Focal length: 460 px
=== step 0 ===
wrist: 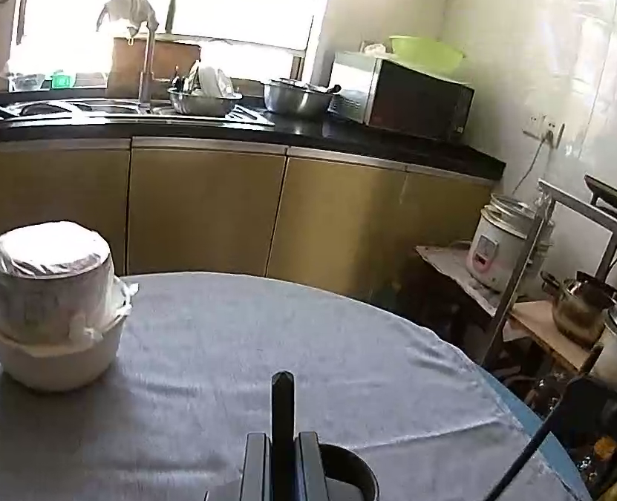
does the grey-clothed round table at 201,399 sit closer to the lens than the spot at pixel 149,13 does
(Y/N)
Y
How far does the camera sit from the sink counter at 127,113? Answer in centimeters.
~114.5 cm
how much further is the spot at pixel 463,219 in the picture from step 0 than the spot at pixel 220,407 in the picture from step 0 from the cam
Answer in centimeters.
~113.8 cm
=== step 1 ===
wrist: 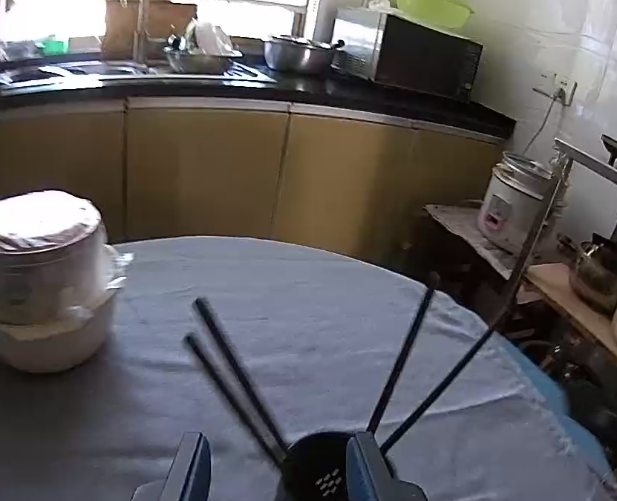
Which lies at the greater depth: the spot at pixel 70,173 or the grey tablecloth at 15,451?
the spot at pixel 70,173
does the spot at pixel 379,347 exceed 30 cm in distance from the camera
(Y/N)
Y
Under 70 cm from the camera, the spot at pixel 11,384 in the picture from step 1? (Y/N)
Y
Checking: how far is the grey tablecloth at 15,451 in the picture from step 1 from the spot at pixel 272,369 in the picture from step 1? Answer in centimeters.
~28.7 cm
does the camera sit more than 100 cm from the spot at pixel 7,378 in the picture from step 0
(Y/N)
N
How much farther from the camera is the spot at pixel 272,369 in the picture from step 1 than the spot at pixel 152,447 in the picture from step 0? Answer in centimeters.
8.3 cm
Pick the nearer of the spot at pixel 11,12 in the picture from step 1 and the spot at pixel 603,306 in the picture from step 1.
the spot at pixel 603,306 in the picture from step 1
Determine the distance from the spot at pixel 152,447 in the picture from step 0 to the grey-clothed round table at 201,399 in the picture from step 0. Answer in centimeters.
~9.3 cm
